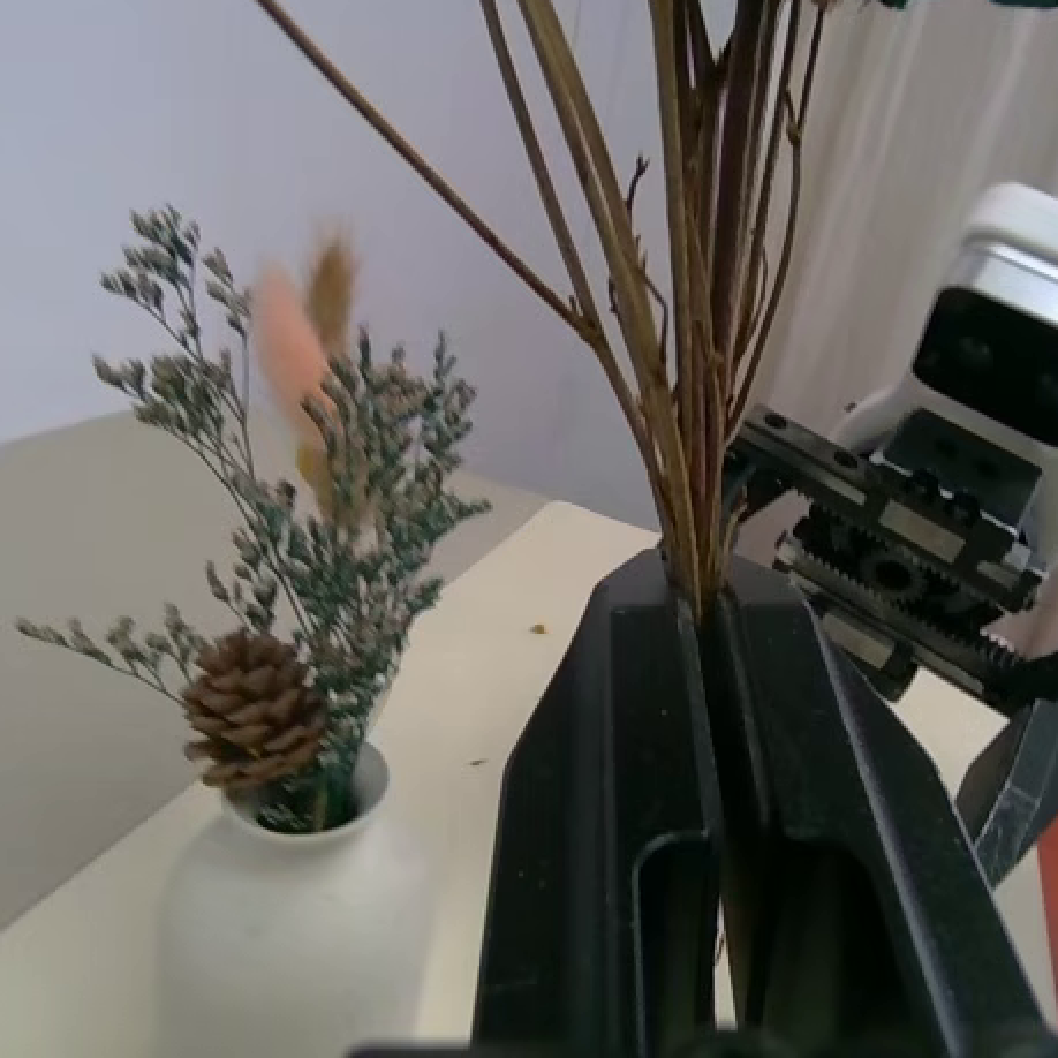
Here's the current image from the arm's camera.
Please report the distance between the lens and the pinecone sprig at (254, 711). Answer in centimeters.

Approx. 23.1 cm.

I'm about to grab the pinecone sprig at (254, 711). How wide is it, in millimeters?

Approx. 31 mm.

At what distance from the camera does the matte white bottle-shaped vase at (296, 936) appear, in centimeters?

Approx. 23.9 cm.

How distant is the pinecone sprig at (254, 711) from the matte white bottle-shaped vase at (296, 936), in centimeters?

Approx. 6.4 cm.

